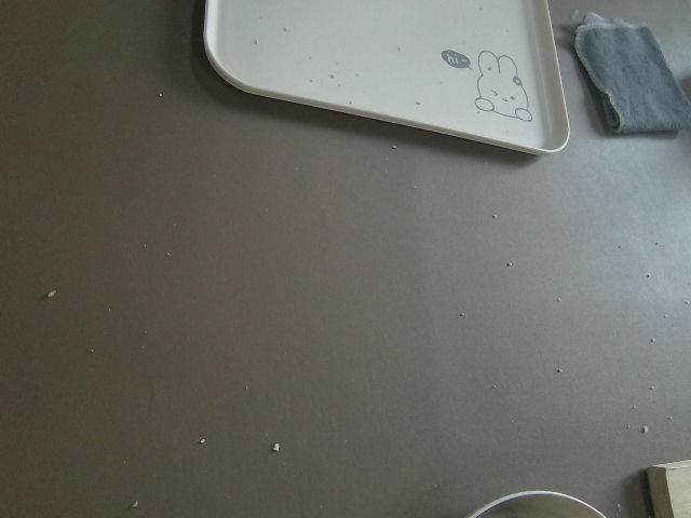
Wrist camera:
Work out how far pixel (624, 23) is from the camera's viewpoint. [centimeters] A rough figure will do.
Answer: 52 centimeters
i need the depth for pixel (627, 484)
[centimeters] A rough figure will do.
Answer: 37 centimeters
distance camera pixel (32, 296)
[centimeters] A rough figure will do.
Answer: 25 centimeters
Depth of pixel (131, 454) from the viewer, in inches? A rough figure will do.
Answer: 10 inches
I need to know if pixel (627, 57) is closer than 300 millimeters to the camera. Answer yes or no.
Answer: no
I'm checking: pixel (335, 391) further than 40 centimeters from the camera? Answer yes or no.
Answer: no
